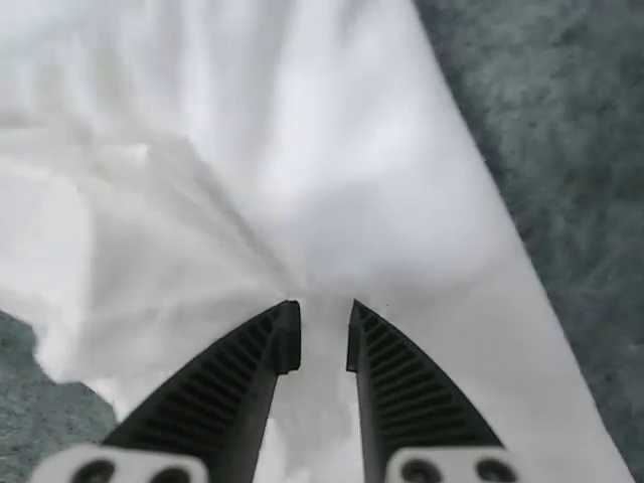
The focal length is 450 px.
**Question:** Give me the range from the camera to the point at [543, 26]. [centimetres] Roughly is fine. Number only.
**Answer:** 10

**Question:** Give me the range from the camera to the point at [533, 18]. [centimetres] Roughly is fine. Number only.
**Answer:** 10

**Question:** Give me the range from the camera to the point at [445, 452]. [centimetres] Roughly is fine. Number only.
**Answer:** 8

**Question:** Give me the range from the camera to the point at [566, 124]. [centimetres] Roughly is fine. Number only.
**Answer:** 11

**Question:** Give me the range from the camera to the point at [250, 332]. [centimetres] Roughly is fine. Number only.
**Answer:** 11

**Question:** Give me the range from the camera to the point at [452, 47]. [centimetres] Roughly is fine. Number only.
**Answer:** 10

